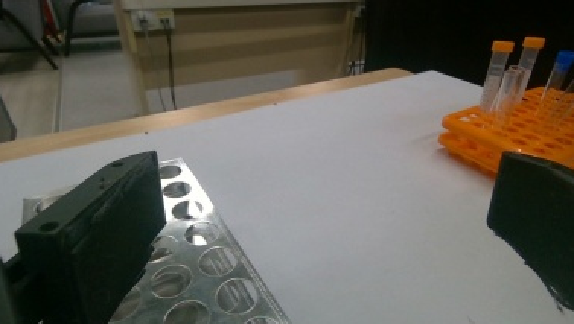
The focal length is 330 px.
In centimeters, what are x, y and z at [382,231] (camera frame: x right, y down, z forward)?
(8.6, 6.3, 29.5)

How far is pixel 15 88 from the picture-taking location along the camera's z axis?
2502 millimetres

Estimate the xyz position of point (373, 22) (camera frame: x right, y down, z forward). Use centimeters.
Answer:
(40.0, -64.5, 150.2)

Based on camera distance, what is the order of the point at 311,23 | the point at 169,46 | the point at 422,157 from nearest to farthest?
the point at 422,157
the point at 169,46
the point at 311,23

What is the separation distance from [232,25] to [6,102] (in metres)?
1.796

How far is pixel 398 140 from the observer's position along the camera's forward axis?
0.441 metres

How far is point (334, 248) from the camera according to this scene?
27.6cm

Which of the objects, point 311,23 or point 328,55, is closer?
point 311,23

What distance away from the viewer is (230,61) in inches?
67.03

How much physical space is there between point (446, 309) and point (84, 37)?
4.410 meters

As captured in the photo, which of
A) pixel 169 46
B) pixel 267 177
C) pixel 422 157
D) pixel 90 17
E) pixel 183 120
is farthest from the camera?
pixel 90 17

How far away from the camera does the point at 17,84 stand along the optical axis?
2.593 meters

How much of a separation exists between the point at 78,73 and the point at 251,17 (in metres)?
2.027

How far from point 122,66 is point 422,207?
130.73 inches

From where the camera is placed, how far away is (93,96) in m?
2.384

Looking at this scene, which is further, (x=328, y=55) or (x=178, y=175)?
(x=328, y=55)

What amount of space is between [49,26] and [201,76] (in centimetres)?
306.6

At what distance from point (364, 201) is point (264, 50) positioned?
158.2 centimetres

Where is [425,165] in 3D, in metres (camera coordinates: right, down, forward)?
(0.164, 0.004, 0.389)

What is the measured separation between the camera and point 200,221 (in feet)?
0.645

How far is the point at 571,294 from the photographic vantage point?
69 millimetres

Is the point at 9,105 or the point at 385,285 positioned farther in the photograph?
the point at 9,105

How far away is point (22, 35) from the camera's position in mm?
2956
